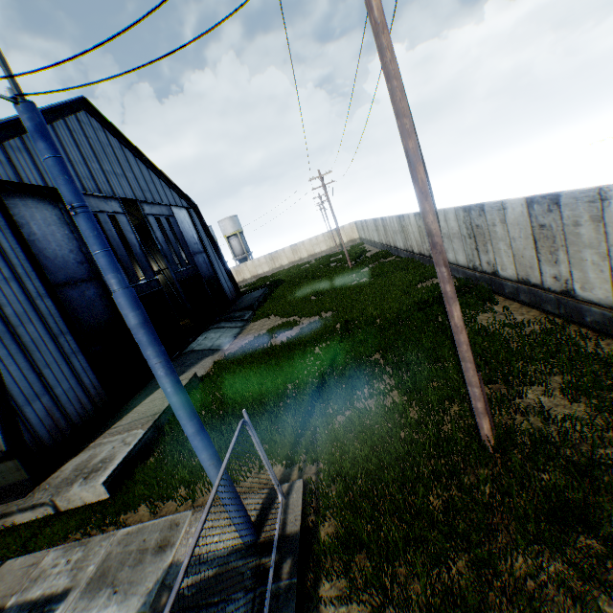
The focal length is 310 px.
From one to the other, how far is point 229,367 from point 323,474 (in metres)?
9.36

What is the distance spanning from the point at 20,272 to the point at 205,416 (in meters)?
9.23

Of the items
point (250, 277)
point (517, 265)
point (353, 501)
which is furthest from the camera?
point (250, 277)

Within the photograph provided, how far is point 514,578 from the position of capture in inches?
152

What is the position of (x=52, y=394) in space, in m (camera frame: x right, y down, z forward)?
(-9.59, 3.31, 11.56)

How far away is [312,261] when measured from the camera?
50188 millimetres

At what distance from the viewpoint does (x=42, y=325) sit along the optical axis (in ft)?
39.7

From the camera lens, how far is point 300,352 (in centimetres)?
1367

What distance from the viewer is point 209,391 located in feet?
45.2

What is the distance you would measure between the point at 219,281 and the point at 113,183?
13277 millimetres

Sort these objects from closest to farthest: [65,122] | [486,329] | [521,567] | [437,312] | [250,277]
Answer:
[521,567] < [486,329] < [437,312] < [65,122] < [250,277]

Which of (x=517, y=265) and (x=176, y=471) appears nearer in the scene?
(x=176, y=471)

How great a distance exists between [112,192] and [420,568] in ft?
75.8

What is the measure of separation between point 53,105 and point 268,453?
20.8 metres

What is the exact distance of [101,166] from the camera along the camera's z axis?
1909 cm

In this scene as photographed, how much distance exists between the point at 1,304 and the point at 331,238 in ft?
153

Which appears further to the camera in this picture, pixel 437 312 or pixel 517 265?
pixel 437 312

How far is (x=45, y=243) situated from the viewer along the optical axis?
1403 cm

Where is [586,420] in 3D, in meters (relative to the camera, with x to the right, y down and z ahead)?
(5.36, 2.17, 5.86)

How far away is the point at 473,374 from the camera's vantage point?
5.47 meters

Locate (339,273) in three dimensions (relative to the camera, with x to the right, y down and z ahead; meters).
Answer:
(3.17, -3.17, 29.38)

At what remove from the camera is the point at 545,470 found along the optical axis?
4910mm

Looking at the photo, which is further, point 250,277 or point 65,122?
point 250,277
